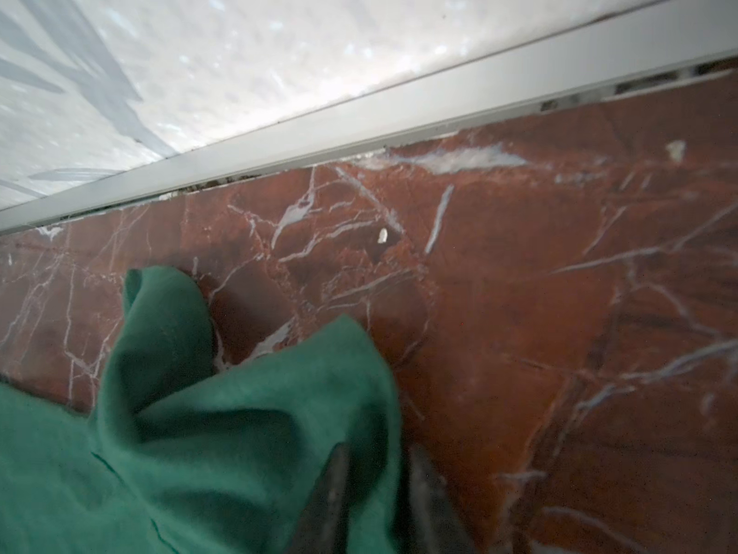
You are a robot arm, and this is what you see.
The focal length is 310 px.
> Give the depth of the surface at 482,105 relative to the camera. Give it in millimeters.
103 millimeters.
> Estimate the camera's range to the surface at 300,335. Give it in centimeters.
Looks like 12.4 centimeters.
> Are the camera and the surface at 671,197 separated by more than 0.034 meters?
yes
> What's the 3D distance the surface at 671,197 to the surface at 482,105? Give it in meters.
The distance is about 0.058 meters.
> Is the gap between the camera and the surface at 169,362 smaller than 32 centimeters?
yes
